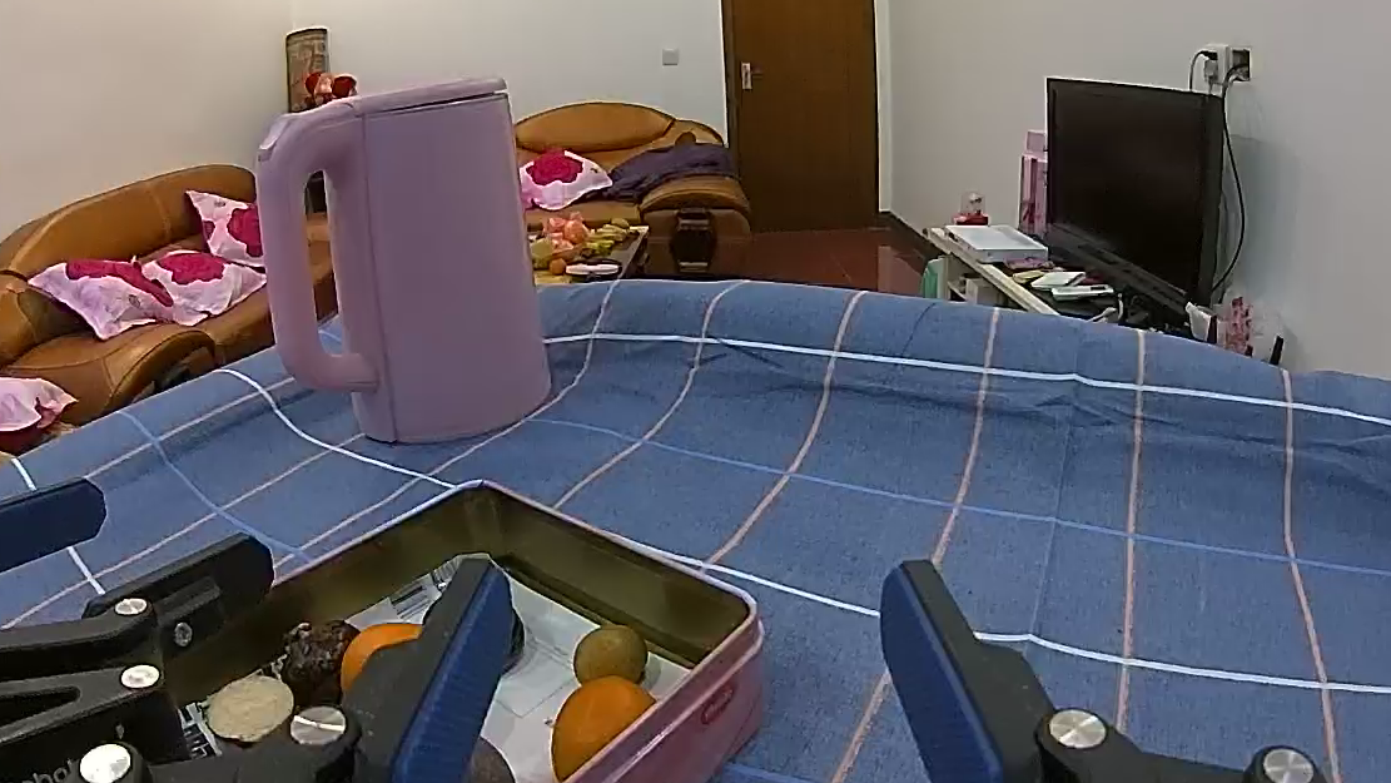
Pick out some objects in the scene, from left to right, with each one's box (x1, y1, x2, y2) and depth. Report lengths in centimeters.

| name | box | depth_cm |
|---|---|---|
| pink floral pillow | [30, 259, 175, 340] | 182.9 |
| pink floral pillow | [141, 249, 265, 324] | 219.7 |
| pink floral pillow | [188, 190, 264, 266] | 264.6 |
| pink electric kettle | [257, 79, 550, 443] | 44.1 |
| brown leather sofa | [515, 101, 751, 277] | 334.4 |
| pink floral pillow | [518, 149, 611, 210] | 350.0 |
| orange fruit | [552, 677, 655, 780] | 21.5 |
| green round fruit | [573, 624, 649, 683] | 25.1 |
| black flat-screen television | [1045, 79, 1224, 314] | 155.6 |

